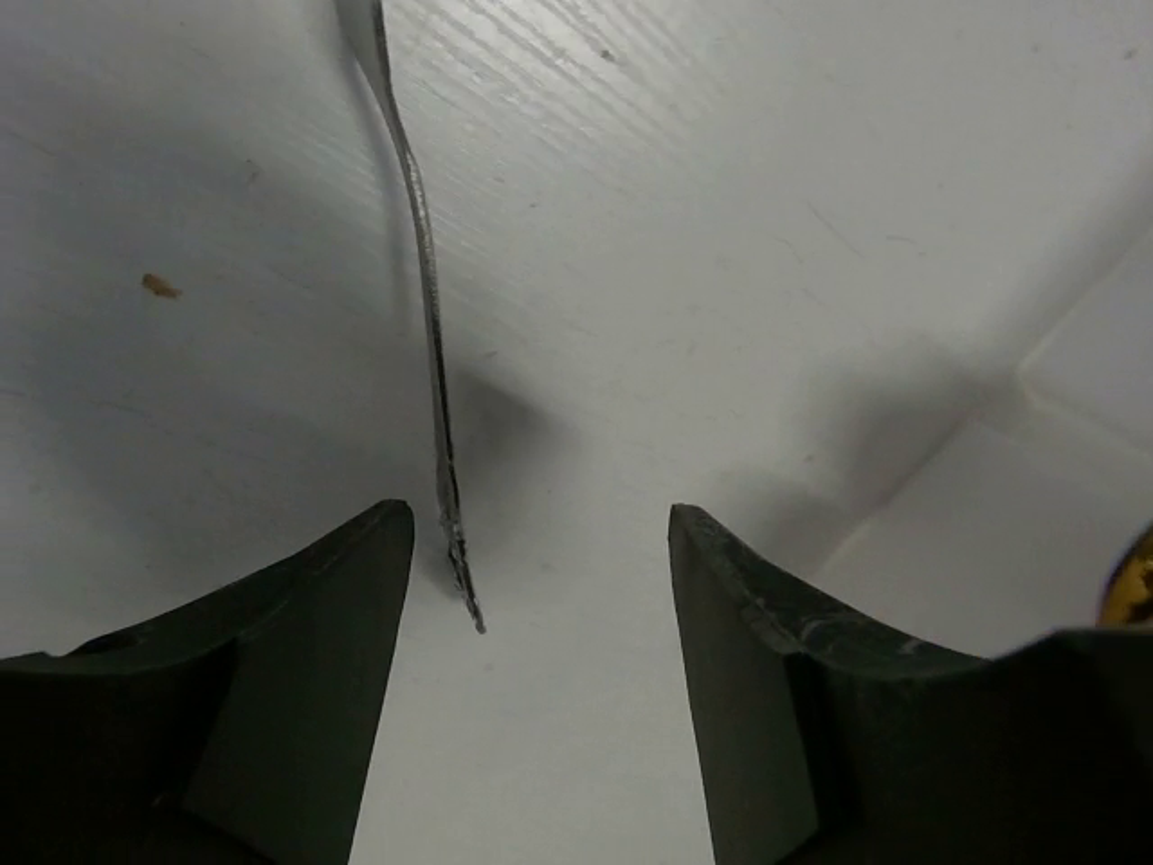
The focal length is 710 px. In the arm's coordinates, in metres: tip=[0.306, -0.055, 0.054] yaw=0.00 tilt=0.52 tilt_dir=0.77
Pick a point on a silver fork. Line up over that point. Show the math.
Silver fork: pixel (424, 271)
Spot straight below the gripper: (484, 431)
Offset right in the image ~ -0.011 m
Offset up in the image ~ 0.043 m
Image right, in the arm's axes = (cos(yaw), sin(yaw)) = (cos(0.00), sin(0.00)) = (1.000, 0.000)
Image up, in the arm's axes = (-sin(yaw), cos(yaw)) = (0.000, 1.000)
Move = offset right * image right + offset up * image up = -0.011 * (1.000, 0.000) + 0.043 * (0.000, 1.000) = (-0.011, 0.043) m
Goal = tip + move = (0.306, -0.055) + (-0.011, 0.043) = (0.295, -0.012) m
Length of the move = sqrt((-0.011)**2 + 0.043**2) = 0.044 m
Lined up to begin with (within 0.02 m)? 0.044 >= 0.02, so no
